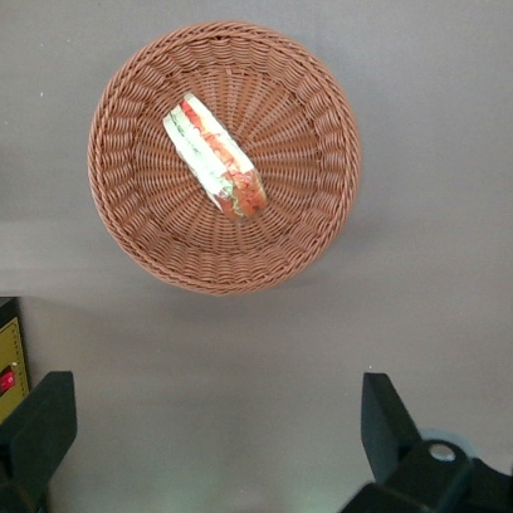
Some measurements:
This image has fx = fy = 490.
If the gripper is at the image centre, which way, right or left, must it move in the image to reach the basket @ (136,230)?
left
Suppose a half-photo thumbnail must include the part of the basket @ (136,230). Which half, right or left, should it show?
left
